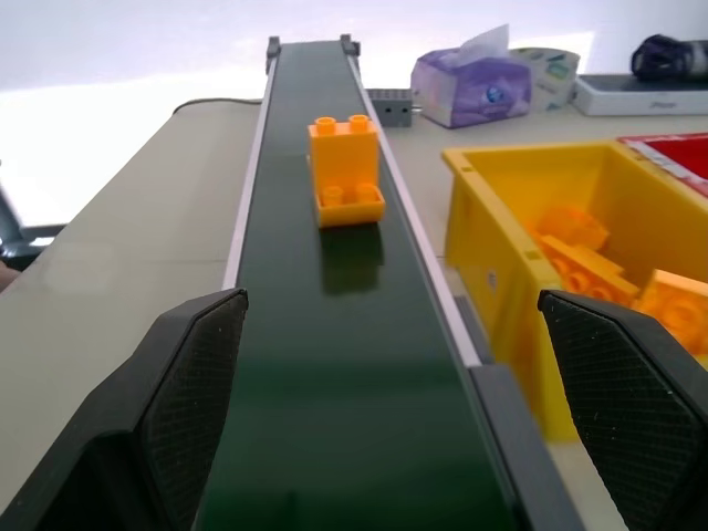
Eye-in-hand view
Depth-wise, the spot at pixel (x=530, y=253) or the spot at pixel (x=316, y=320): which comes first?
The spot at pixel (x=316, y=320).
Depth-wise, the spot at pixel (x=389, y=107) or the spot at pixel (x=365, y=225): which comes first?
The spot at pixel (x=365, y=225).
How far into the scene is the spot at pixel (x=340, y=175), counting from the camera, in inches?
About 8.0 inches.
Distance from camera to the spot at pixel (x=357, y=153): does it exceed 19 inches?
No.
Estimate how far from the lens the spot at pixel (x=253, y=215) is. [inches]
About 8.6 inches.
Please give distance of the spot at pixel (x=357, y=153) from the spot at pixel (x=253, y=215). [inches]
About 2.4 inches.
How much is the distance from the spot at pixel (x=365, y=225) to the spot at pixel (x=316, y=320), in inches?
About 2.6 inches.
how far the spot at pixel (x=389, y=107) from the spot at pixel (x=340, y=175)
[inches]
About 13.6 inches.
